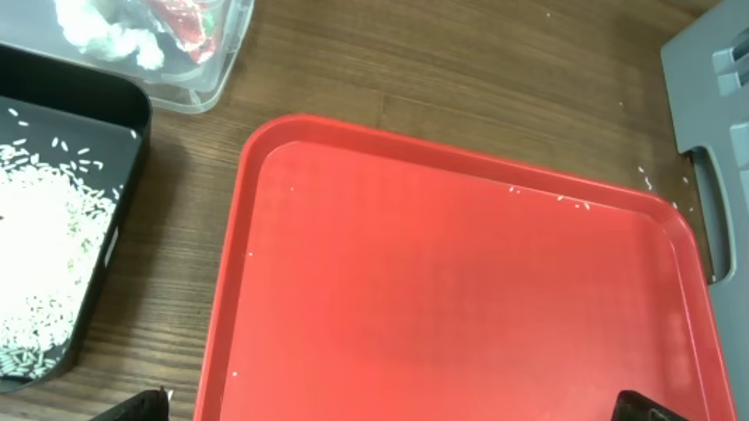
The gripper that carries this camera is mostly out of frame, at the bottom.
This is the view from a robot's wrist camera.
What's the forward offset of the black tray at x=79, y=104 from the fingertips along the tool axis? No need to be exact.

23 cm

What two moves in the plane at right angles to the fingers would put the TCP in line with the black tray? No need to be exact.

left by 20 cm, up by 3 cm

